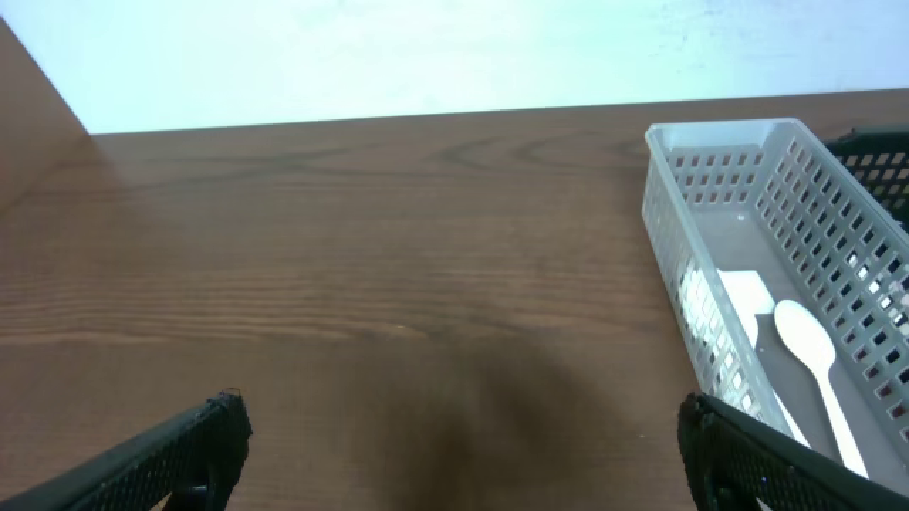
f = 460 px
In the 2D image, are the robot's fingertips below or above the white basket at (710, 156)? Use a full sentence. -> In the 2D image, the robot's fingertips are below the white basket at (710, 156).
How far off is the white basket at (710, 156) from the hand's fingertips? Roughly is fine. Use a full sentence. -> The distance from the fingertips to the white basket at (710, 156) is 391 millimetres.
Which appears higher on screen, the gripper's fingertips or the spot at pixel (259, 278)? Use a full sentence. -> In the photo, the spot at pixel (259, 278) appears higher than the gripper's fingertips.
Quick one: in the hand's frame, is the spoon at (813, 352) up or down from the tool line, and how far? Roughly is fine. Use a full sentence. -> The gripper's vertical error to the spoon at (813, 352), expressed in its own frame, is 130 millimetres down.
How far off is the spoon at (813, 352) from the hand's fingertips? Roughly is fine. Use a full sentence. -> The distance from the fingertips to the spoon at (813, 352) is 339 millimetres.
